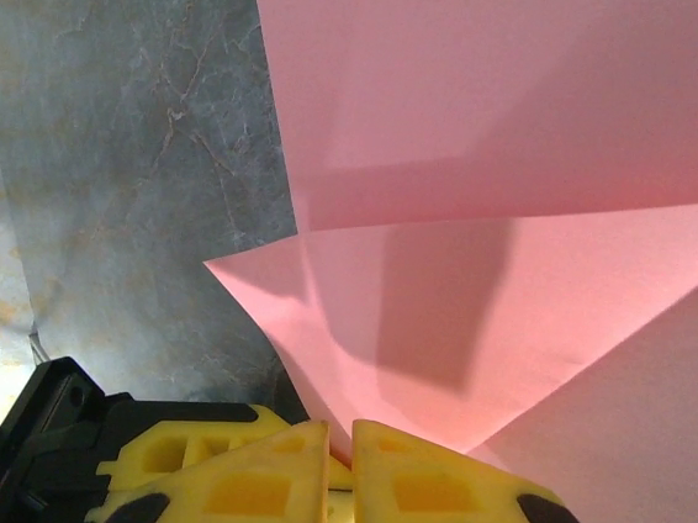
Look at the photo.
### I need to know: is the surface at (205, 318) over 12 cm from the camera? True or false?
True.

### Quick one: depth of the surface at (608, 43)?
6.5 cm.

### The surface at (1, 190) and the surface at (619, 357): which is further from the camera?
The surface at (1, 190).

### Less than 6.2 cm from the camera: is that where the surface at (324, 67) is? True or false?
False.

